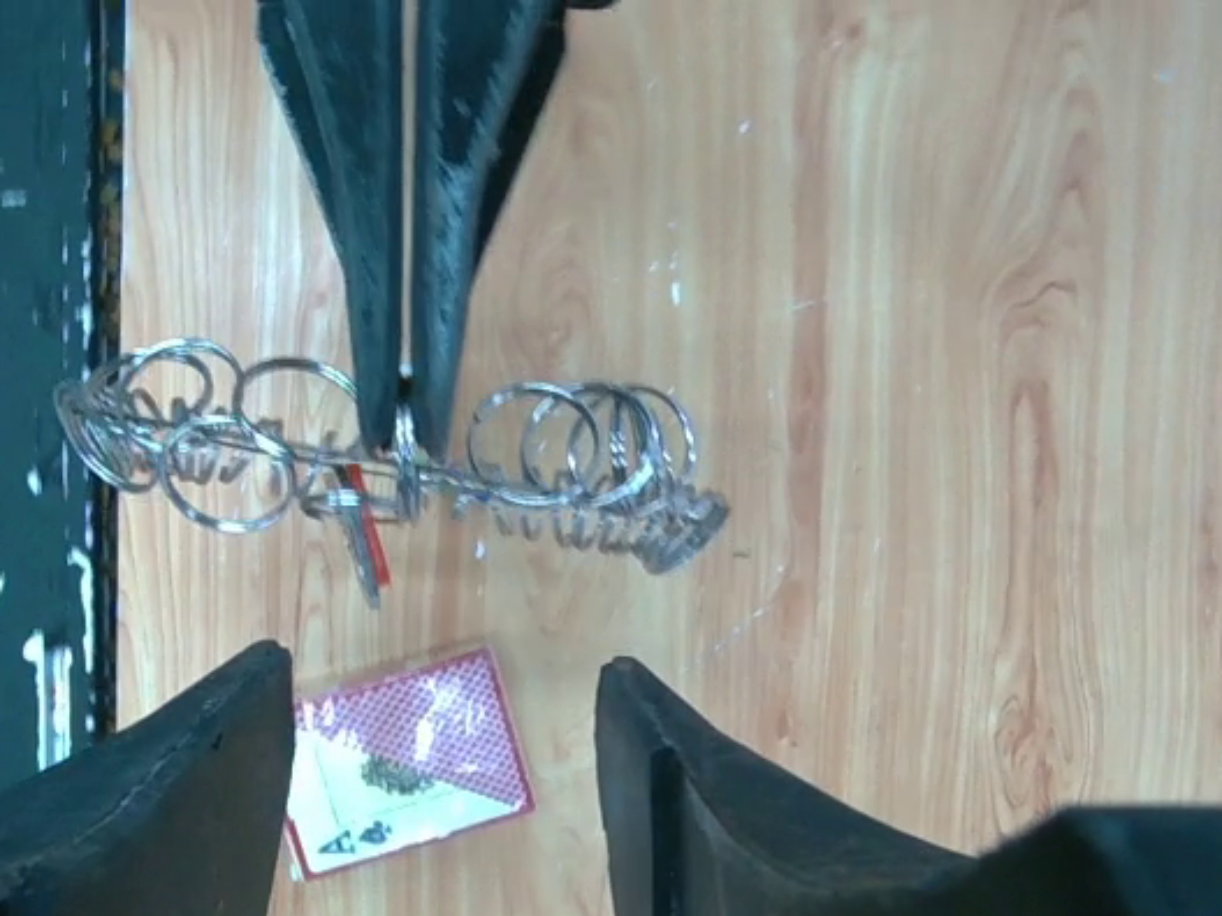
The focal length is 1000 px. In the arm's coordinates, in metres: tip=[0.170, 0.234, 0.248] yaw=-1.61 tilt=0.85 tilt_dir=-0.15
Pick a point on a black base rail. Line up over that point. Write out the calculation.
Black base rail: pixel (8, 349)
Spot straight below the gripper: (397, 578)
Gap right in the picture ≈ -0.145 m
Gap up in the picture ≈ 0.087 m
Picture right, in the arm's axes = (cos(yaw), sin(yaw)) = (cos(-1.61), sin(-1.61)) = (-0.039, -0.999)
Picture up, in the arm's axes = (-sin(yaw), cos(yaw)) = (0.999, -0.039)
Move = gap right · picture right + gap up · picture up = -0.145 · (-0.039, -0.999) + 0.087 · (0.999, -0.039) = (0.093, 0.141) m
Target = tip + move = (0.170, 0.234) + (0.093, 0.141) = (0.263, 0.375) m
Length of the move = √(0.093² + 0.141²) = 0.169 m
Lined up to begin with (within 0.02 m)? 0.169 ≥ 0.02, so no
